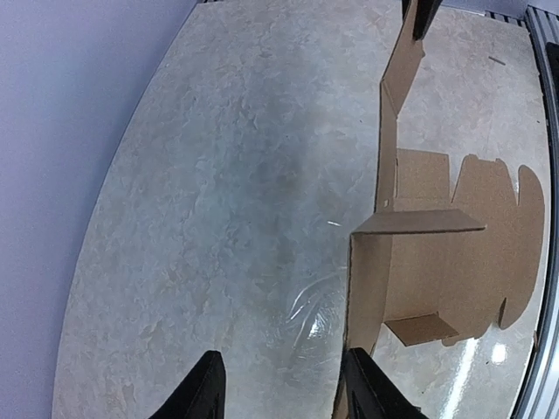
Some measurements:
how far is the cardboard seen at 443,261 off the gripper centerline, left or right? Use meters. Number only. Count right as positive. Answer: 0.153
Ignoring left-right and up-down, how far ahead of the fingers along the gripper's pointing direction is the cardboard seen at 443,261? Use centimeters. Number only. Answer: 15.0
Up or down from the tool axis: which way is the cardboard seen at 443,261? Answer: down
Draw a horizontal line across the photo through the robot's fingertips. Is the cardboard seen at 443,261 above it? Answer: yes
